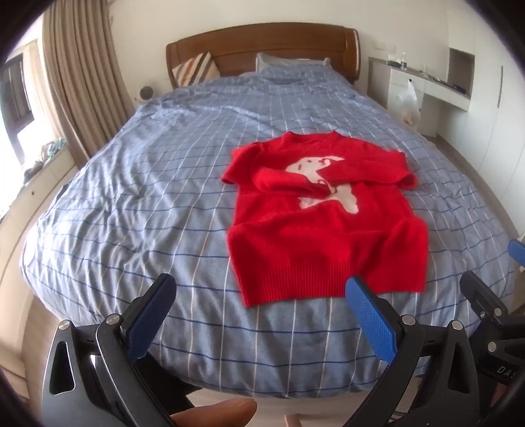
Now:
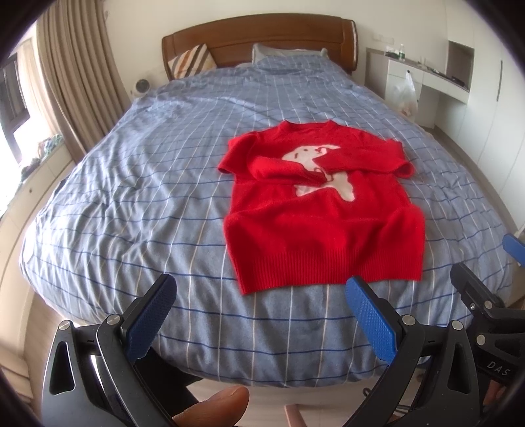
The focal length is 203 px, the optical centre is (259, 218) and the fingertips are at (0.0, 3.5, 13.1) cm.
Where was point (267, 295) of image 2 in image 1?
[270, 308]
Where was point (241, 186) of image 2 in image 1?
[245, 197]
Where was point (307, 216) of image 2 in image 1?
[311, 228]
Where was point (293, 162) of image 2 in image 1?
[297, 174]
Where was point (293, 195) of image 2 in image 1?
[297, 207]
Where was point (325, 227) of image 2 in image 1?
[329, 240]
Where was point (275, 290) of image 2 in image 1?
[278, 303]
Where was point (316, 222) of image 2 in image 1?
[320, 235]
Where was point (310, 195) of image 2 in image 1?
[314, 207]
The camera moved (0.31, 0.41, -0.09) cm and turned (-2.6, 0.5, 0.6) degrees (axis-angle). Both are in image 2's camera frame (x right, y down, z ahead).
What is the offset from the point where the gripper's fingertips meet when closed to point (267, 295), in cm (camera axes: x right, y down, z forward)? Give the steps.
In image 1: (270, 308)
Lens distortion: small
With the camera's turn undone = (270, 308) rotated by (2.6, -0.5, -0.6) degrees = (269, 297)
Parallax in x = 269 - 267 = 2 px, too small to triangulate
Depth ~ 24.6 cm
Right of the camera ~ 1.0 cm
Down from the camera ~ 9.9 cm
From the fingertips = (right, down, depth) - fingertips = (1.0, 9.9, 24.6) - (0.0, 3.5, 13.1) = (1.0, 6.4, 11.5) cm
Would closing now pinch that exact spot? no
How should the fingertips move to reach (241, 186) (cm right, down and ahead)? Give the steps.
In image 1: (245, 197)
Lens distortion: small
With the camera's turn undone = (245, 197) rotated by (2.6, -0.5, -0.6) degrees = (243, 188)
Parallax in x = 243 - 241 = 2 px, too small to triangulate
Depth ~ 35.8 cm
Right of the camera = (x - centre x) * depth / focal length = (241 - 259) * 35.8 / 203 = -3.2 cm
Down from the camera = (y - centre y) * depth / focal length = (186 - 218) * 35.8 / 203 = -5.6 cm
From the fingertips = (right, down, depth) - fingertips = (-3.2, -5.6, 35.8) - (0.0, 3.5, 13.1) = (-3.2, -9.1, 22.7) cm
Would closing now pinch that exact spot? no
